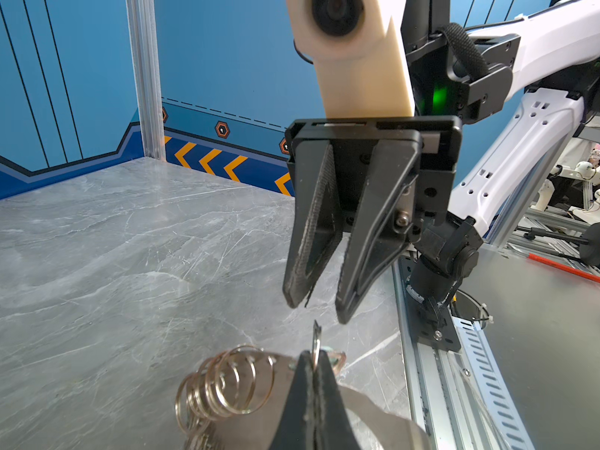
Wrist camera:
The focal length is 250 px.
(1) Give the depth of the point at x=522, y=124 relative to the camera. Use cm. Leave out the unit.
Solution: 32
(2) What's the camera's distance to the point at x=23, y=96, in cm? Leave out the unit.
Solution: 50
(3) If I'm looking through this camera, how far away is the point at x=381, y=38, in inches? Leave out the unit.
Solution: 3
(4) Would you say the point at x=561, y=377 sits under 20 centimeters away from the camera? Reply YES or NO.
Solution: NO.
